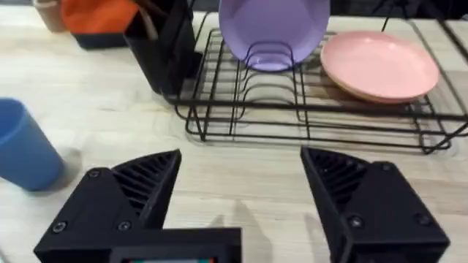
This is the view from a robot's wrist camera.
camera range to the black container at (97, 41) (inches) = 21
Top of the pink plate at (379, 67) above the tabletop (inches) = 2
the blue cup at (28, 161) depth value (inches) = 12
